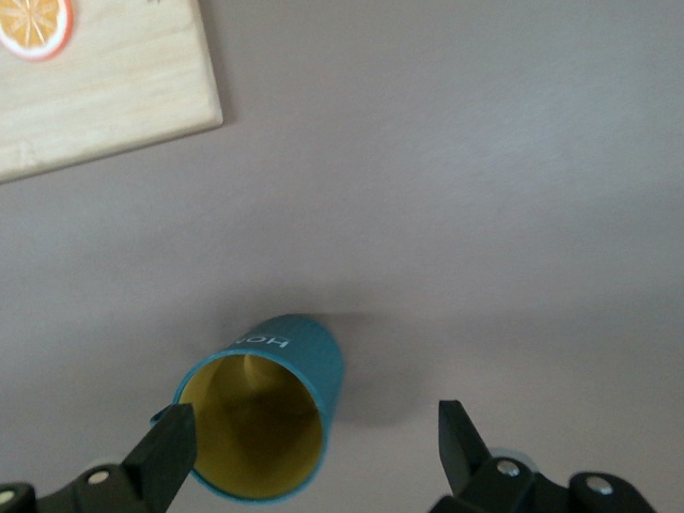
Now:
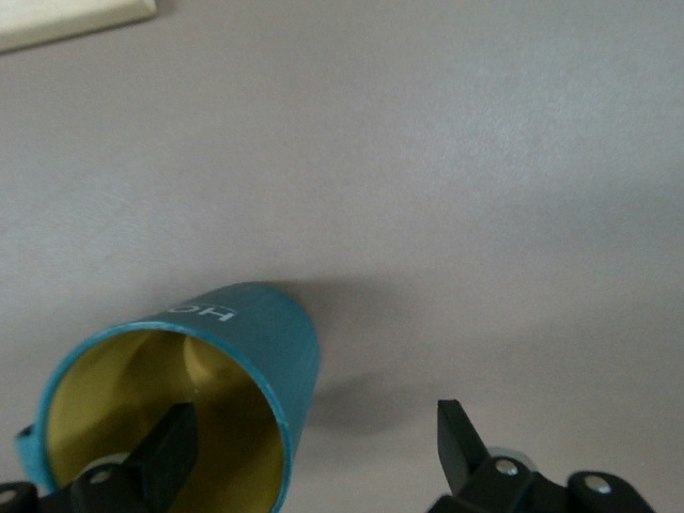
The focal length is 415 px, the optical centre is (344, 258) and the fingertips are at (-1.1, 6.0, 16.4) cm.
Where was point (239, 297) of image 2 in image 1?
[288, 329]
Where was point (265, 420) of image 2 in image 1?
[307, 414]
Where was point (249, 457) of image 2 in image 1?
[296, 440]
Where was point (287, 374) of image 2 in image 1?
[324, 380]
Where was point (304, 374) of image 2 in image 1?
[334, 380]
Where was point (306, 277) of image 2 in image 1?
[332, 309]
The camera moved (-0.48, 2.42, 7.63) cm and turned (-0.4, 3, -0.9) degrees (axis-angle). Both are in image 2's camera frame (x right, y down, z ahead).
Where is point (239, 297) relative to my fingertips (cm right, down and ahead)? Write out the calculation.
Same point in image 1: (288, 329)
Lens distortion: small
Corrected for the turn = (288, 329) rotated by (0.4, -3, 0.9) degrees = (265, 326)
Disparity in y = 326 − 297 = 29 px
Pixels from centre = 326 − 258 = 68 px
Depth = (focal length × move down − pixels from centre × move ahead) ÷ disparity = (415 × 2.42 − 68 × 7.63) ÷ 29 = (1004.3 − 518.84) ÷ 29 = 485.46 ÷ 29 = 16.7 cm
Right of the camera = (x − centre x) × depth ÷ focal length = (239 − 344) × 16.7 ÷ 415 = -4.2 cm
Down from the camera = (y − centre y) × depth ÷ focal length = (297 − 258) × 16.7 ÷ 415 = 1.6 cm
Offset = (right, down, depth) − fingertips = (-4.2, 1.6, 16.7) − (-1.1, 6.0, 16.4) = (-3.1, -4.4, 0.3) cm
Between the fingers? no
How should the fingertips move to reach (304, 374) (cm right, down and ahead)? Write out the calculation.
Same point in image 1: (334, 380)
Lens distortion: small
Corrected for the turn = (334, 380) rotated by (0.4, -3, 0.9) degrees = (310, 377)
Disparity in x = 310 − 304 = 6 px, too small to triangulate
Depth ≈ 16.1 cm
Right of the camera = (x − centre x) × depth ÷ focal length = (304 − 344) × 16.1 ÷ 415 = -1.6 cm
Down from the camera = (y − centre y) × depth ÷ focal length = (374 − 258) × 16.1 ÷ 415 = 4.5 cm
Offset = (right, down, depth) − fingertips = (-1.6, 4.5, 16.1) − (-1.1, 6.0, 16.4) = (-0.5, -1.5, -0.3) cm
Between the fingers? maybe
